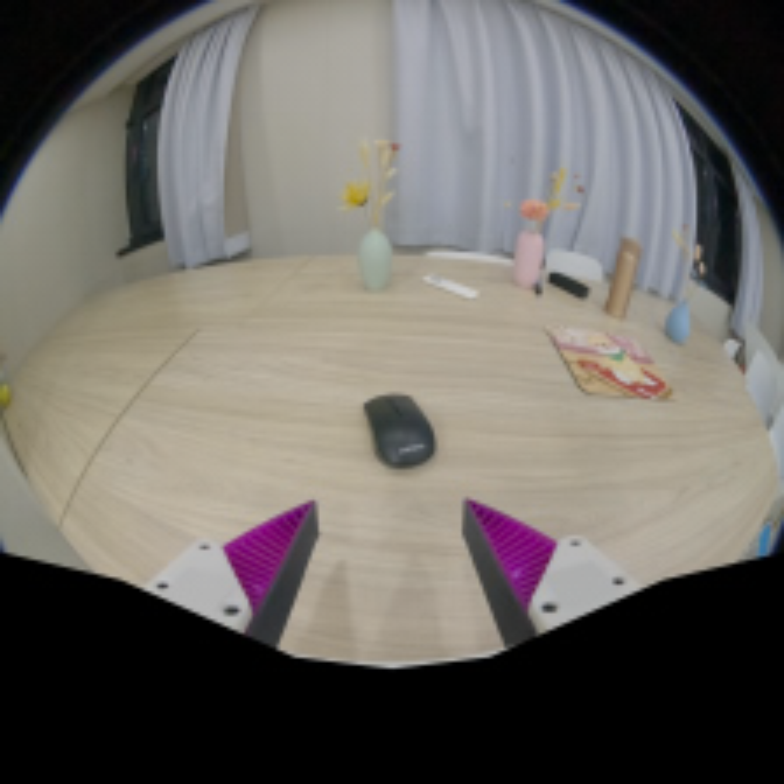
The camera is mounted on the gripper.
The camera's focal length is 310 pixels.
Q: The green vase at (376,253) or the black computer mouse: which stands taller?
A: the green vase
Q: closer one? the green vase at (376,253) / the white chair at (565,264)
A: the green vase
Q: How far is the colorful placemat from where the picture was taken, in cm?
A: 44.4 centimeters
